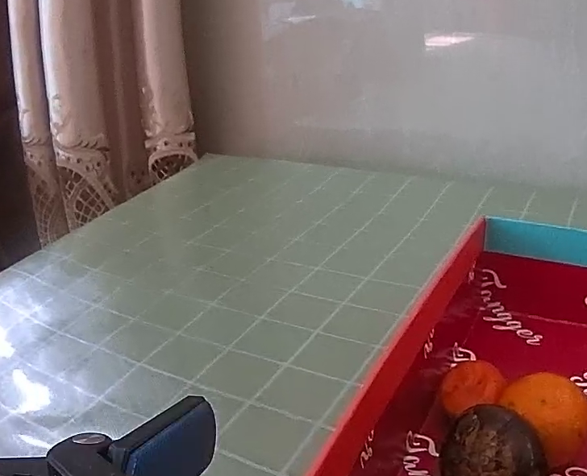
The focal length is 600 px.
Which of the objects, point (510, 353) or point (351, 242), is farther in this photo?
point (351, 242)

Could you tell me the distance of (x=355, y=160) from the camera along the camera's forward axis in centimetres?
62.9

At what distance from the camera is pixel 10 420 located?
277 millimetres

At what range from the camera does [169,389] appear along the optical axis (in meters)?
0.295

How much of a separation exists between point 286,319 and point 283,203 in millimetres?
184

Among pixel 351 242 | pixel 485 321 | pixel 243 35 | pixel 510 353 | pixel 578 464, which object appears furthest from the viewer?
pixel 243 35

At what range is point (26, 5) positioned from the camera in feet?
1.934

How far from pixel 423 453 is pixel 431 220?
0.250 metres

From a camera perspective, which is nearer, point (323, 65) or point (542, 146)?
point (542, 146)

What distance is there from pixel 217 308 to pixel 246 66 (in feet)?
1.245

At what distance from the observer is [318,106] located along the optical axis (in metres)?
0.631

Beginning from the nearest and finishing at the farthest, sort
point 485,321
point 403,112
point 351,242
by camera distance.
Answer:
point 485,321, point 351,242, point 403,112

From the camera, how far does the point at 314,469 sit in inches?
6.40

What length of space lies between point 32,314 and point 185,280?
0.354ft

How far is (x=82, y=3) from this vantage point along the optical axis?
0.591 meters

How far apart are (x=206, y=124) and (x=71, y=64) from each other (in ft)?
0.615

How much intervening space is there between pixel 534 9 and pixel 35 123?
53.5 cm

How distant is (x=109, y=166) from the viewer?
662 mm

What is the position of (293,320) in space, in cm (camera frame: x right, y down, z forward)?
(-0.1, 4.7, 34.6)

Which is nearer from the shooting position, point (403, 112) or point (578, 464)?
point (578, 464)

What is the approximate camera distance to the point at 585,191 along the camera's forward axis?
0.504m

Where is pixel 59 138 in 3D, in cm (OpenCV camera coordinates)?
(-26.4, -11.0, 62.9)

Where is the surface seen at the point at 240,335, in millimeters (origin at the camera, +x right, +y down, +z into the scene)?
(-30, 54, 335)
